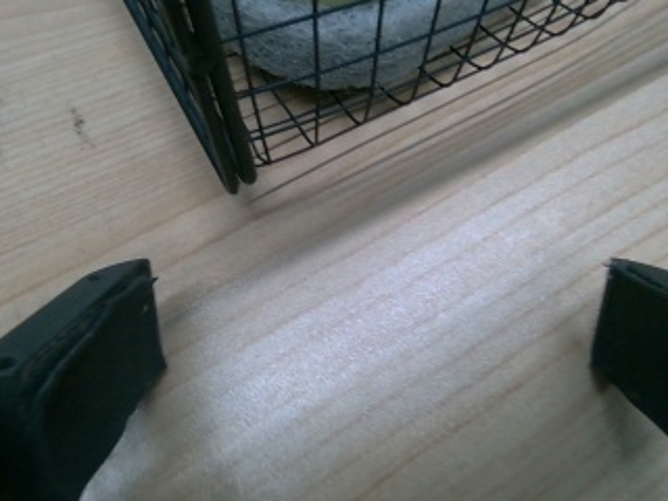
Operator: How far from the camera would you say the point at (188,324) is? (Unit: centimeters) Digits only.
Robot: 10.1
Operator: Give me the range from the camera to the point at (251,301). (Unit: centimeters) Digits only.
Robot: 10.3
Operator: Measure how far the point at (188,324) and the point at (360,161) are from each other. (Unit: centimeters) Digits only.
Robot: 5.9
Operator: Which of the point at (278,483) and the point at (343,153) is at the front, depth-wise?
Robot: point at (278,483)
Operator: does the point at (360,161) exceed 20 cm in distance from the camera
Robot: Nope.
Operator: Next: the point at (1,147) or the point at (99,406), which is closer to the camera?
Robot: point at (99,406)
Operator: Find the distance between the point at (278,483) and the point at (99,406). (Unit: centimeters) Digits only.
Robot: 3.9
